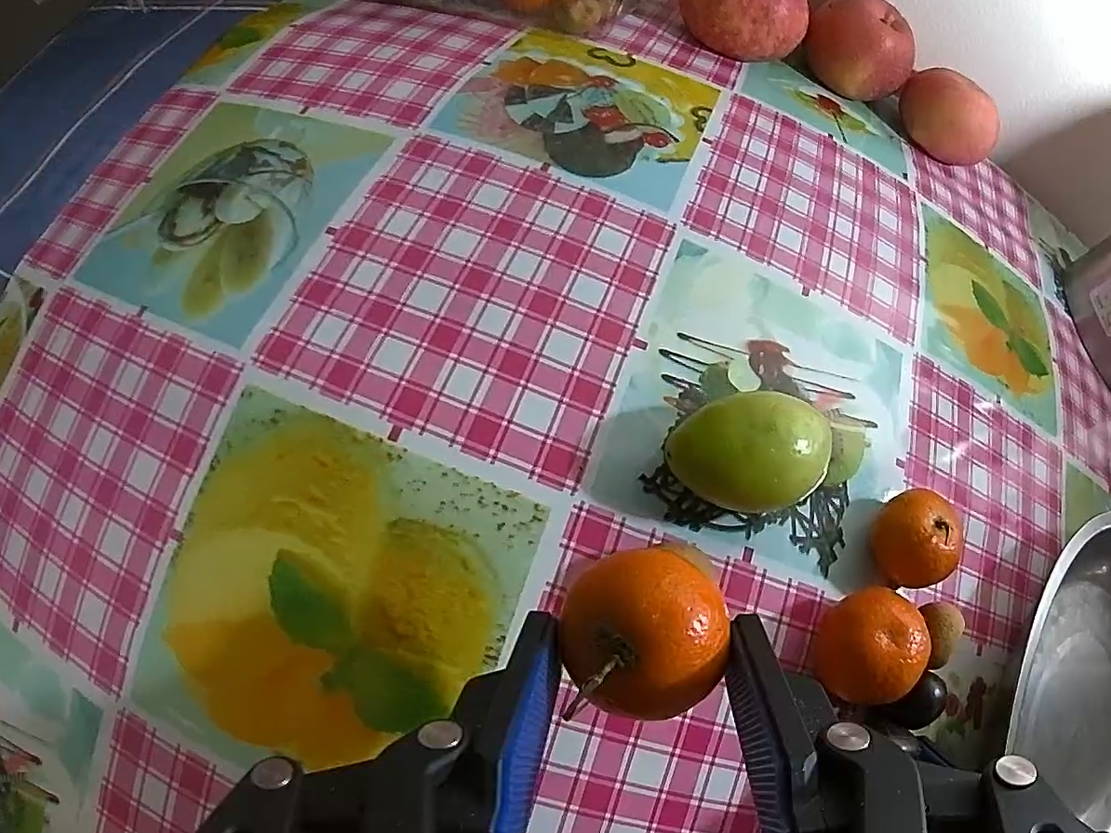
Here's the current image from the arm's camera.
Is the green fruit at pixel <753, 453> too wide to fit between the fingers when they open to 7cm? Write 1 for yes and 0 for no. Answer: 0
The green fruit at pixel <753, 453> remains still. In the picture, must the orange at pixel <871, 646> travel down or up to get to it? Answer: up
Horizontally speaking, does the green fruit at pixel <753, 453> need to move left or right to be in the middle of the image? Answer: left
